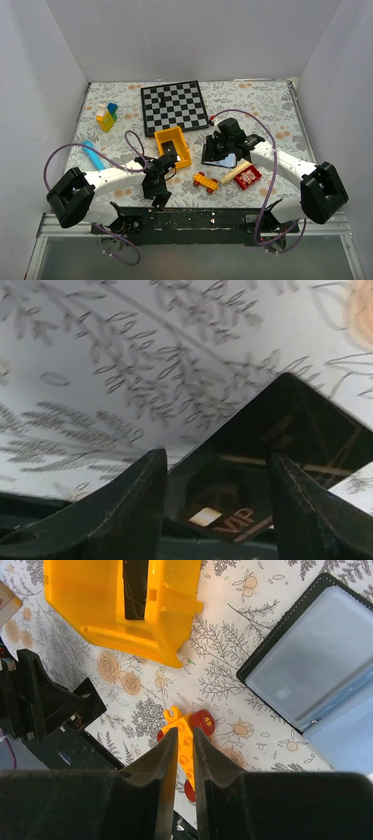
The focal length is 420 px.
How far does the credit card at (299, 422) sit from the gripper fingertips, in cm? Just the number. 3.3
